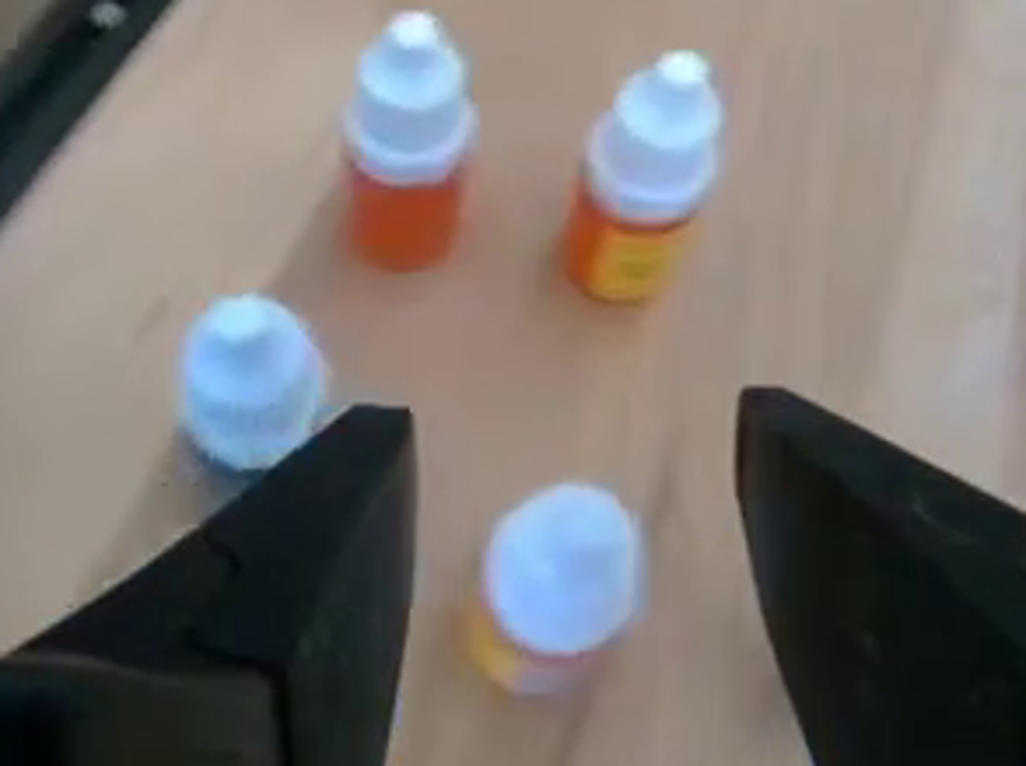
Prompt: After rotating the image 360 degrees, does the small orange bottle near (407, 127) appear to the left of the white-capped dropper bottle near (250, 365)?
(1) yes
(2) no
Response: 2

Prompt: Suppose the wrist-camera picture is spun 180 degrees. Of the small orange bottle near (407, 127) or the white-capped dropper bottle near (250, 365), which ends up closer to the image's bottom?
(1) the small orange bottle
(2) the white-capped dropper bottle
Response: 1

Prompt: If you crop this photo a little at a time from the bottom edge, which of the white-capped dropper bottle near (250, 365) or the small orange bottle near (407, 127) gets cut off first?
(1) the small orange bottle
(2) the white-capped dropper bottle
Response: 2

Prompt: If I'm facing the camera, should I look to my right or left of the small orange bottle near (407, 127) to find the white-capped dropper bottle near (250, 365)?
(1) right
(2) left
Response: 1

